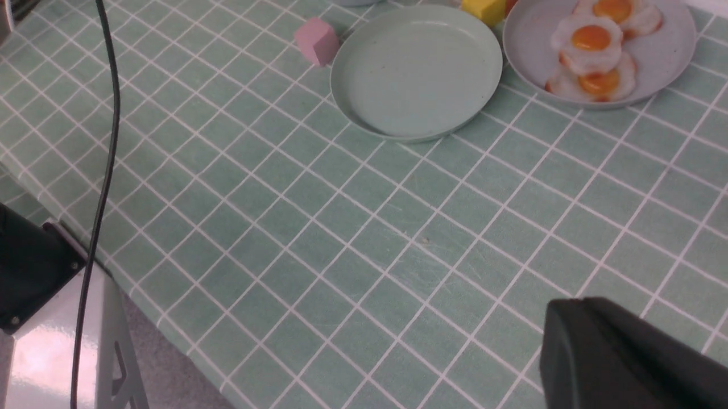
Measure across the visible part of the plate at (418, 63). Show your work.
Physical size ≈ 18.4 cm
Opposite edges: (342, 112), (492, 33)
Size in pixels = √((492 - 342)² + (112 - 33)²) = 170 px
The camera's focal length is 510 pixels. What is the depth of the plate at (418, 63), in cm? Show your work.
Distance from the camera = focal length · physical size / size in pixels = 510 · 18.4 / 170 = 55.2 cm
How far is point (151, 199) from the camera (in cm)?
56.9
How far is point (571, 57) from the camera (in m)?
0.53
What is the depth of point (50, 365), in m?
0.48
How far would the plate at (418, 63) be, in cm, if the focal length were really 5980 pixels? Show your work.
Distance from the camera = focal length · physical size / size in pixels = 5980 · 18.4 / 170 = 647.2 cm
